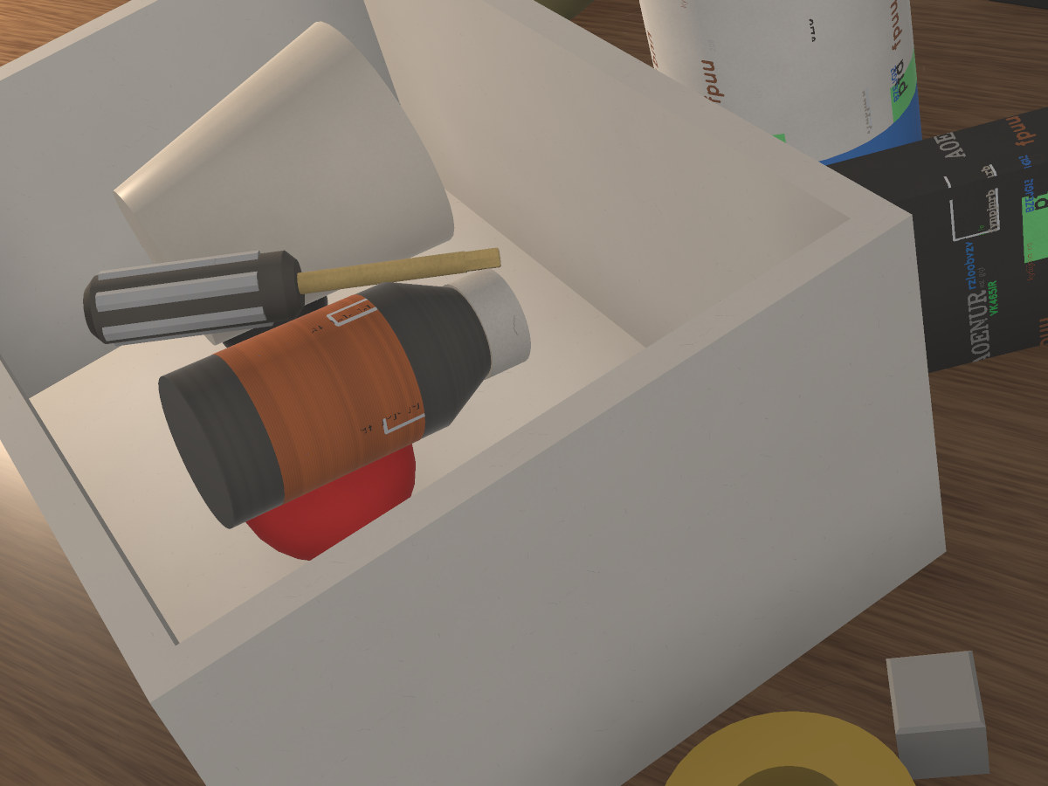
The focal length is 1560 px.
Determine the distance from the spot at pixel <304, 701> to the bottle at <337, 389>.
(1) 20.8cm
(2) 10.6cm
(2)
Determine the distance from the cup at <294, 170> to the spot at pixel <914, 37>.
(1) 28.1cm
(2) 51.5cm
(1)
Determine the distance from the screwdriver at <237, 292> to the block at <938, 715>.
(1) 10.9cm
(2) 22.2cm
(3) 7.6cm
(4) 15.5cm
(2)
